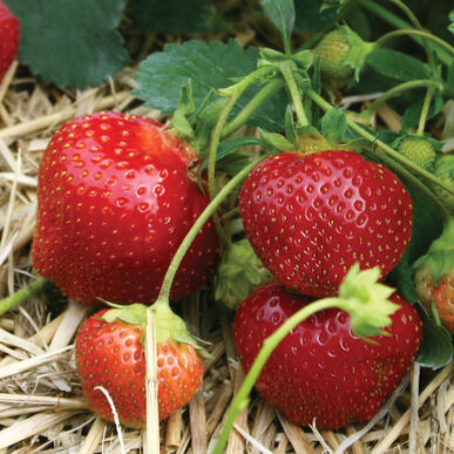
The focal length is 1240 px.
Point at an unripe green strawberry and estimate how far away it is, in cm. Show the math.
Position in the image: (341, 54)
Opposite edges: (328, 79), (353, 31)
Size in pixels = √((353 - 328)² + (79 - 31)²) = 54 px
Real size ≈ 1.3 cm
Distance from the camera = focal length × real size / size in pixels = 1240 × 1.3 / 54 = 29.9 cm
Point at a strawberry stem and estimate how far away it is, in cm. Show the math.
Position in the image: (196, 230)
Opposite edges: (154, 303), (265, 155)
Size in pixels = √((265 - 154)² + (303 - 155)²) = 185 px
Real size ≈ 4.0 cm
Distance from the camera = focal length × real size / size in pixels = 1240 × 4.0 / 185 = 26.8 cm
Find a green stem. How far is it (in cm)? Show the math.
Position in the image: (220, 130)
Opposite edges: (221, 239), (259, 67)
Size in pixels = √((259 - 221)² + (239 - 67)²) = 176 px
Real size ≈ 3.9 cm
Distance from the camera = focal length × real size / size in pixels = 1240 × 3.9 / 176 = 27.5 cm
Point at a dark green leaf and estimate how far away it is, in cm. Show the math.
Position in the image: (204, 78)
Opposite edges: (141, 66), (285, 98)
Size in pixels = √((285 - 141)² + (98 - 66)²) = 148 px
Real size ≈ 3.7 cm
Distance from the camera = focal length × real size / size in pixels = 1240 × 3.7 / 148 = 31.0 cm
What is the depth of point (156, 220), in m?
0.277
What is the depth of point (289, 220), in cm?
25.9
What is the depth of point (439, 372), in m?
0.287
